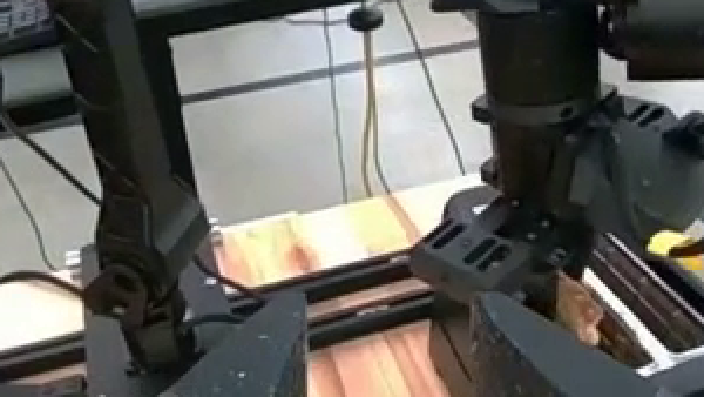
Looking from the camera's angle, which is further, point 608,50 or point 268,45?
point 268,45

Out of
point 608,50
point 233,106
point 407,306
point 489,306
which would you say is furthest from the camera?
point 233,106

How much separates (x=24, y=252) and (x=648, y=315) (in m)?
1.964

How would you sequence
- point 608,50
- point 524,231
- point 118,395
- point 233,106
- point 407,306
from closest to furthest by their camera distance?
point 608,50
point 524,231
point 118,395
point 407,306
point 233,106

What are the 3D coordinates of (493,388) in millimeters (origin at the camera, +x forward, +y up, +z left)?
(96, -24, -18)

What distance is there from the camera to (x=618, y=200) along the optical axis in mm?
391

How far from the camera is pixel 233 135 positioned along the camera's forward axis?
2.584m

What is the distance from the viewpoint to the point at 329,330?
26.39 inches

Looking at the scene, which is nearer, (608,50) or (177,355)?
(608,50)

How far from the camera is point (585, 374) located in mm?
79

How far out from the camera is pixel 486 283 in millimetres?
396

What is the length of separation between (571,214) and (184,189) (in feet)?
0.965

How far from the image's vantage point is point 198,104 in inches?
109.61

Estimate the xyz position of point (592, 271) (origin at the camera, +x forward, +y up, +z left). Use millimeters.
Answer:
(509, -48, -158)

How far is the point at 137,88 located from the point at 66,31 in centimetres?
5.6

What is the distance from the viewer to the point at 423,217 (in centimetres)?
80.6

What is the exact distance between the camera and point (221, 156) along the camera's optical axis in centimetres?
248.8

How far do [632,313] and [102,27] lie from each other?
0.365 m

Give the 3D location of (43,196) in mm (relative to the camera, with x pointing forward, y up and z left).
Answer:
(2317, 8, 951)

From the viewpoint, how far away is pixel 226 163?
96.34 inches

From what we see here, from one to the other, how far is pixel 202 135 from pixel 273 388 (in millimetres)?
2577

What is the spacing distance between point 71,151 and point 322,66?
1.008 meters
